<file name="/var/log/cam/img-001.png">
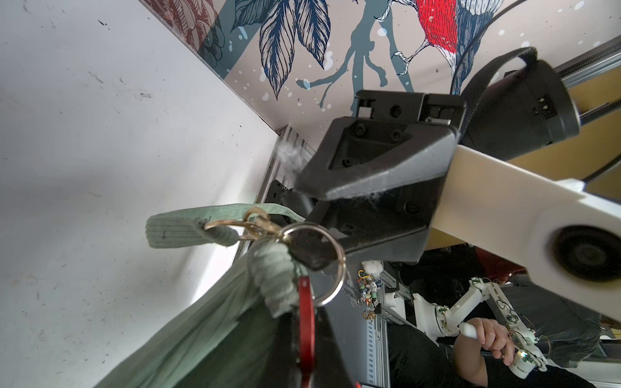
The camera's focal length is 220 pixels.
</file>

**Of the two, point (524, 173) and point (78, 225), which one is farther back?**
Point (78, 225).

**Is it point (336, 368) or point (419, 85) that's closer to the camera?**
Point (336, 368).

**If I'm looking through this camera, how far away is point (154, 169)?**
Approximately 377 millimeters.

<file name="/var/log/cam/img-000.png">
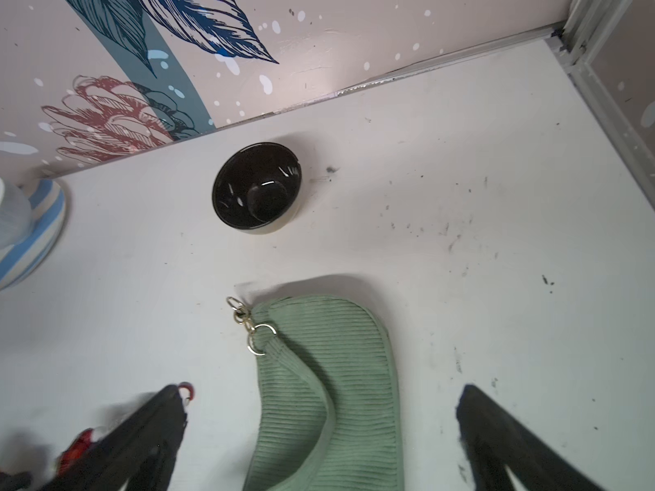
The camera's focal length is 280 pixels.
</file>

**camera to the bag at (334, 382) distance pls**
Approximately 285 millimeters.

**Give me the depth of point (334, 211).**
Approximately 356 millimeters.

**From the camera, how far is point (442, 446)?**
Approximately 251 millimeters.

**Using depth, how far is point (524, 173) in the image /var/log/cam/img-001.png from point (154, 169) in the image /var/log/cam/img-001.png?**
Approximately 458 millimeters.

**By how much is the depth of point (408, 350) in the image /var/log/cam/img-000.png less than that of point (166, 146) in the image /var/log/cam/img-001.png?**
122 millimeters.

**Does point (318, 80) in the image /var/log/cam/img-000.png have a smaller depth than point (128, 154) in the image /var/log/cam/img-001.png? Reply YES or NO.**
NO.

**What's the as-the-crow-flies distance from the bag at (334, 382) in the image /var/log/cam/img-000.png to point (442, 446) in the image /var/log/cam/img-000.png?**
Approximately 108 millimeters.

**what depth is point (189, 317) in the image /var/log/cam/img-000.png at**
Approximately 343 millimeters.

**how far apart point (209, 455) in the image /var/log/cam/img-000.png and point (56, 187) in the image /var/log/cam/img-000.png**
Approximately 502 millimeters.

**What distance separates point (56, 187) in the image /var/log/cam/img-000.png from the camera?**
Approximately 472 millimeters.

